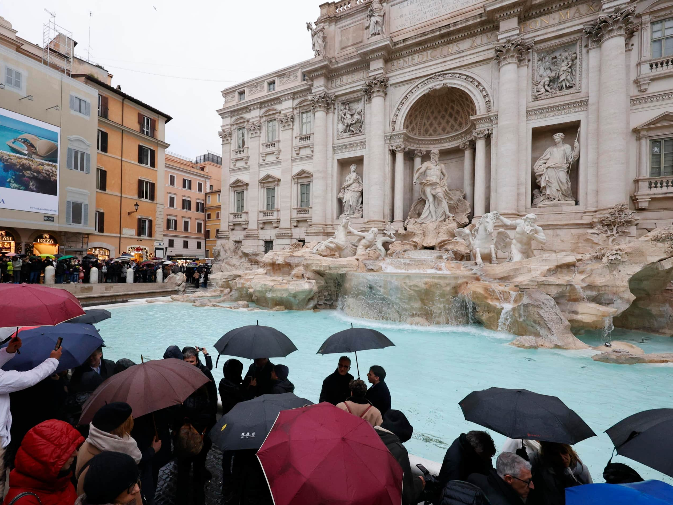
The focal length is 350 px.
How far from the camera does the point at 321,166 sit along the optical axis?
69.8 feet

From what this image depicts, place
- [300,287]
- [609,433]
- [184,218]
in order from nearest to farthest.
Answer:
[609,433], [300,287], [184,218]

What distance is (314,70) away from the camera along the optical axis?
2086 cm

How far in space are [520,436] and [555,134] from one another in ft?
56.0

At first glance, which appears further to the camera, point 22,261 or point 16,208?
point 16,208

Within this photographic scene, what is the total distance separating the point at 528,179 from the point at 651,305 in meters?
7.32

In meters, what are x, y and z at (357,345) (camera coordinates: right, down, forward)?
(0.23, 1.02, 3.91)

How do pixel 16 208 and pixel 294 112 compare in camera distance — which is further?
pixel 294 112

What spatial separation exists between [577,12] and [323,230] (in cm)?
1499

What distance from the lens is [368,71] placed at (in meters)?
20.0

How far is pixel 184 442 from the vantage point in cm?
243

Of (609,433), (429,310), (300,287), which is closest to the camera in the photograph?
(609,433)

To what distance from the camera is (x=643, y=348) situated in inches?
349

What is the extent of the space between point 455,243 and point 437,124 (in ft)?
26.1

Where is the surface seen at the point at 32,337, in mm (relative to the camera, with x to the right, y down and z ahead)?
(-2950, 819, 3279)

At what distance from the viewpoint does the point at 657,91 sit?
14.3 m

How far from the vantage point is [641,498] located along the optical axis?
1520mm

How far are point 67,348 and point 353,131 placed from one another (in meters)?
19.8

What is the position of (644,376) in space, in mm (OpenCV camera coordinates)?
(5182, 2097, 6295)

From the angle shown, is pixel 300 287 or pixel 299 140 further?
pixel 299 140

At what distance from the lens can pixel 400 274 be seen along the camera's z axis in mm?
10933

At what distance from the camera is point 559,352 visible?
7.74 meters

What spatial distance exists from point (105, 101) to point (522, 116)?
24853 millimetres
